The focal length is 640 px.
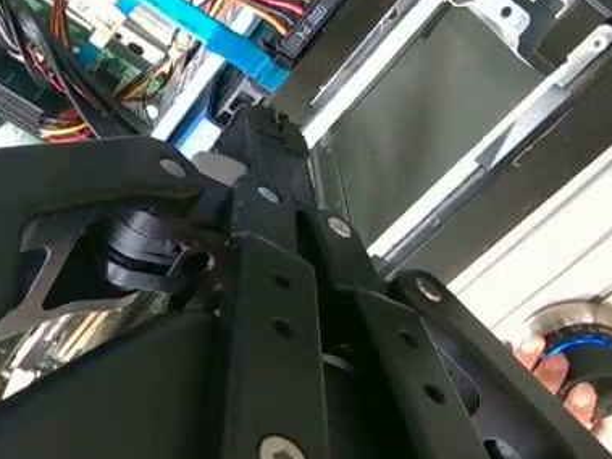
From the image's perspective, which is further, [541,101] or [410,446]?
[541,101]

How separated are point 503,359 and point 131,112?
214 mm

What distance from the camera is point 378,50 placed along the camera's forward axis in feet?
0.63

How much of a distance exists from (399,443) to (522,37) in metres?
0.14

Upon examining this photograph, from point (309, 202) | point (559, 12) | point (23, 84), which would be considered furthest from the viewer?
point (23, 84)

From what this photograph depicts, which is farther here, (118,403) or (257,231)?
(257,231)

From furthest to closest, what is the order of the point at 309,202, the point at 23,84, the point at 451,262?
the point at 23,84
the point at 451,262
the point at 309,202

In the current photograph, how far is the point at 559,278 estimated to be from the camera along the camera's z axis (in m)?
0.45

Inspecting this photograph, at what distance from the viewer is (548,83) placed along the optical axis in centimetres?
18.7

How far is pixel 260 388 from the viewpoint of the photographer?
72 mm

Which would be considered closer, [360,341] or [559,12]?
[360,341]

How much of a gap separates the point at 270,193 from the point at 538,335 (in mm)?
377

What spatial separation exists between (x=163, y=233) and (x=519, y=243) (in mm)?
366

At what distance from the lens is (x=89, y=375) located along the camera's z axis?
0.07 m

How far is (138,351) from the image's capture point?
7.6 cm

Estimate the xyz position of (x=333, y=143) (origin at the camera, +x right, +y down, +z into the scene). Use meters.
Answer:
(0.015, -0.049, 0.365)

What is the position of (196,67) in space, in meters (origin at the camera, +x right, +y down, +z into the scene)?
(-0.038, -0.056, 0.217)

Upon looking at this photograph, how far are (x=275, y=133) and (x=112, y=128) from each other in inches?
5.77

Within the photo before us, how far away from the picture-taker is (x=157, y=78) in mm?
283

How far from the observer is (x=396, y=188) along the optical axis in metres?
0.28

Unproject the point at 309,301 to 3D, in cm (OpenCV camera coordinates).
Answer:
(0.0, 1.0, 9.2)

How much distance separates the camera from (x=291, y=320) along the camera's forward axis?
3.38 inches

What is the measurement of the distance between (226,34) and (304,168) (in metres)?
0.06
